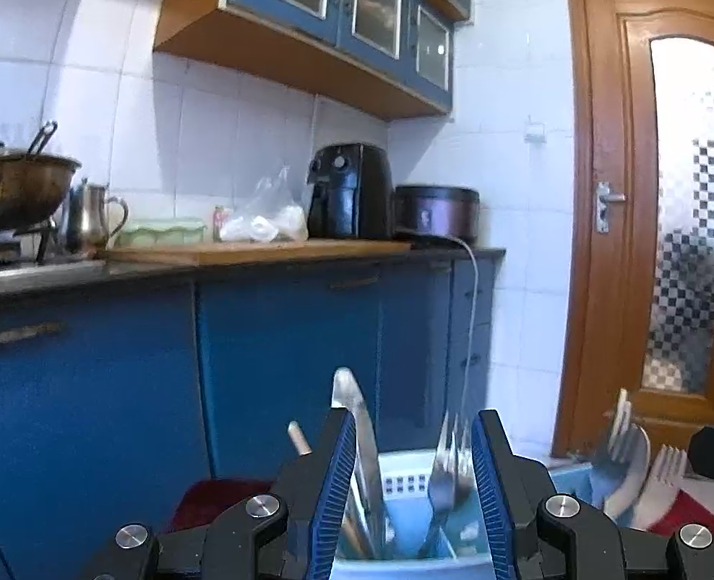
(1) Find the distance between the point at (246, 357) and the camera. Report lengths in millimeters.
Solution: 697 millimeters
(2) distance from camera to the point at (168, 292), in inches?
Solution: 22.6 inches
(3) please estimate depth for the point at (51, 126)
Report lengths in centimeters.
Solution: 46.1 centimeters
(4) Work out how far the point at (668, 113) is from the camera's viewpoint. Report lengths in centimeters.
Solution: 117.4 centimeters
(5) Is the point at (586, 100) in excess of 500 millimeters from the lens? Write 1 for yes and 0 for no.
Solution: 1
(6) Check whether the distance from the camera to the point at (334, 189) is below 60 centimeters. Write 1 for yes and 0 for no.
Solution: 0
